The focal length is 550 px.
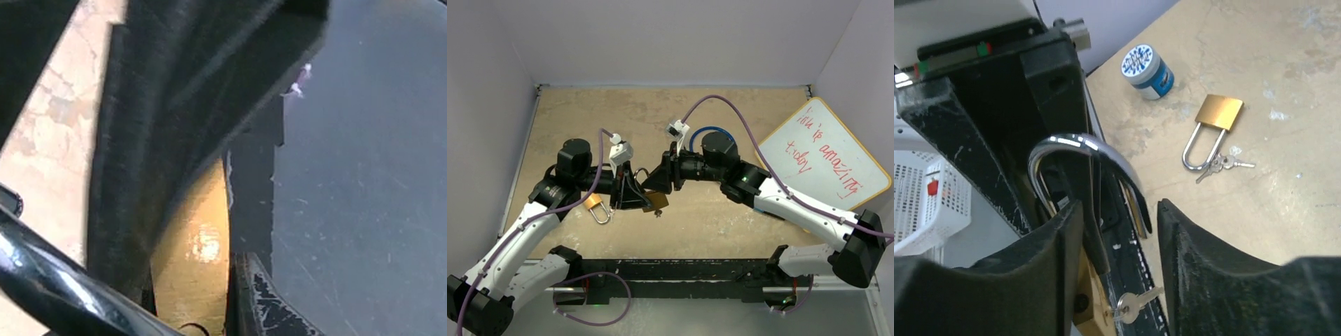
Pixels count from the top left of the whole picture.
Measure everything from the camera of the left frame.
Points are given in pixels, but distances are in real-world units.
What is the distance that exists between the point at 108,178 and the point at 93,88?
397 mm

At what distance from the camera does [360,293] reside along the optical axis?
20.30 inches

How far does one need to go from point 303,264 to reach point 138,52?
434 millimetres

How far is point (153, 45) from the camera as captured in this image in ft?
0.27

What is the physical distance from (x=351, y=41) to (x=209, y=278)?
632 millimetres

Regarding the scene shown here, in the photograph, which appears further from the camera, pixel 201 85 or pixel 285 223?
pixel 285 223

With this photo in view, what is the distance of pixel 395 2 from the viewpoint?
0.81m

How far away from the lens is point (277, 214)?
50.3cm

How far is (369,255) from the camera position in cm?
54.4

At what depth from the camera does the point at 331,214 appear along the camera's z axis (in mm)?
540

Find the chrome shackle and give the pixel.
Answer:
(25, 270)

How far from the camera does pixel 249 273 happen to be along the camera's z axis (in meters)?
0.12

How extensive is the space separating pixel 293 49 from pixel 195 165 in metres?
0.04

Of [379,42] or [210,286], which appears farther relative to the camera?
[379,42]

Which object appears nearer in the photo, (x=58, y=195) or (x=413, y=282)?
(x=58, y=195)

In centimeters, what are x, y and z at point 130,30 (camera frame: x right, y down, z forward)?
(-1.4, -2.0, 8.1)

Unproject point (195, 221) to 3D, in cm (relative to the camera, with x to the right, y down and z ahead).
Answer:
(-0.6, 1.1, 11.7)

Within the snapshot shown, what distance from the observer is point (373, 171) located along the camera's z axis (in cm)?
60.5
